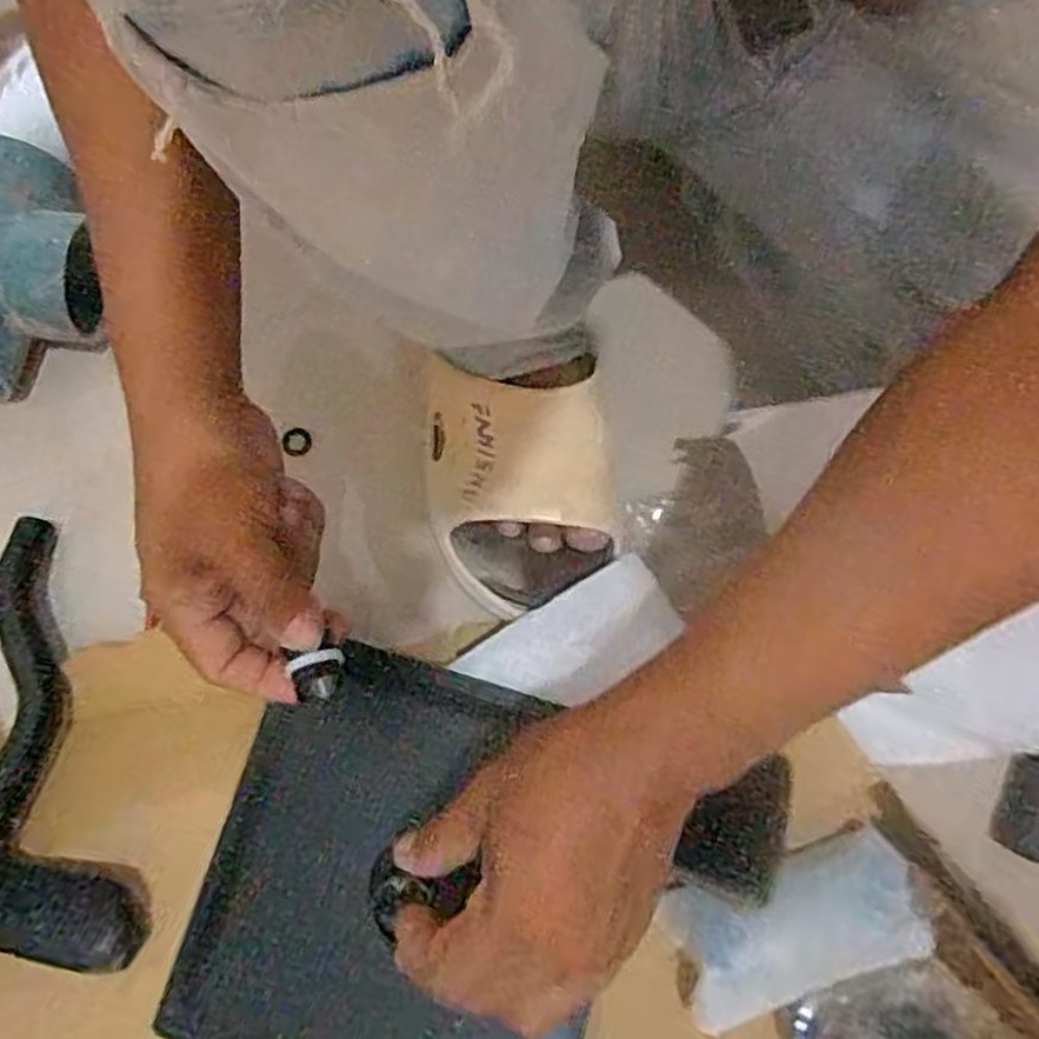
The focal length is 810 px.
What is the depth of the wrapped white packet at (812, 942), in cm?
37.8
